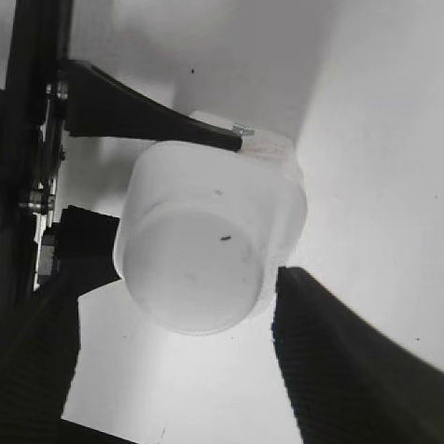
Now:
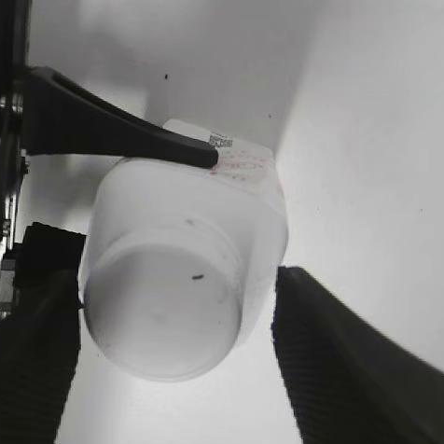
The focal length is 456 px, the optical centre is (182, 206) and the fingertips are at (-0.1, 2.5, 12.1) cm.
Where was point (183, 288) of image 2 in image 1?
[212, 249]
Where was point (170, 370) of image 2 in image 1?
[198, 325]
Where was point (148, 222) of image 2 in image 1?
[181, 192]
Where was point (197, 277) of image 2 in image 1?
[225, 238]
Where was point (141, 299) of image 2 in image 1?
[174, 259]
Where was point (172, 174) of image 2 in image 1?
[201, 152]
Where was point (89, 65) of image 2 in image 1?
[121, 61]
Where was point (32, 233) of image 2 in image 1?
[68, 215]
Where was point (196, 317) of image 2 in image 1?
[223, 275]
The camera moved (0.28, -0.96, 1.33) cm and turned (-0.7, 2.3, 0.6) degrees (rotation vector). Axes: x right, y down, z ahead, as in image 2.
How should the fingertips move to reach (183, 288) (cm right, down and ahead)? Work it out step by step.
Match in image 1: (212, 249)
Lens distortion: small
With the camera's turn undone = (212, 249) rotated by (0.7, -2.3, -0.6) degrees = (194, 243)
Disparity in y = 243 - 288 = -45 px
Pixels from centre = 243 - 206 = 37 px
Depth = (focal length * move down - pixels from centre * move ahead) / disparity = (456 * (-0.96) - 37 * 1.33) / (-45) = (-437.76 - 49.21) / (-45) = -486.97 / (-45) = 10.8 cm
Right of the camera = (x - centre x) * depth / focal length = (183 - 182) * 10.8 / 456 = 0.0 cm
Down from the camera = (y - centre y) * depth / focal length = (288 - 206) * 10.8 / 456 = 1.9 cm
From the fingertips = (right, down, depth) - fingertips = (0.0, 1.9, 10.8) - (-0.1, 2.5, 12.1) = (0.1, -0.6, -1.3) cm
Between the fingers? maybe
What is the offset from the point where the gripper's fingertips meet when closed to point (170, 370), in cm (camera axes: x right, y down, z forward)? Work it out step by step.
Match in image 1: (198, 325)
Lens distortion: small
With the camera's turn undone = (198, 325) rotated by (0.7, -2.3, -0.6) degrees = (181, 319)
Disparity in y = 319 - 370 = -51 px
Pixels from centre = 319 - 206 = 113 px
Depth = (focal length * move down - pixels from centre * move ahead) / disparity = (456 * (-0.96) - 113 * 1.33) / (-51) = (-437.76 - 150.29) / (-51) = -588.05 / (-51) = 11.5 cm
Right of the camera = (x - centre x) * depth / focal length = (170 - 182) * 11.5 / 456 = -0.3 cm
Down from the camera = (y - centre y) * depth / focal length = (370 - 206) * 11.5 / 456 = 4.1 cm
From the fingertips = (right, down, depth) - fingertips = (-0.3, 4.1, 11.5) - (-0.1, 2.5, 12.1) = (-0.2, 1.6, -0.6) cm
Between the fingers? maybe
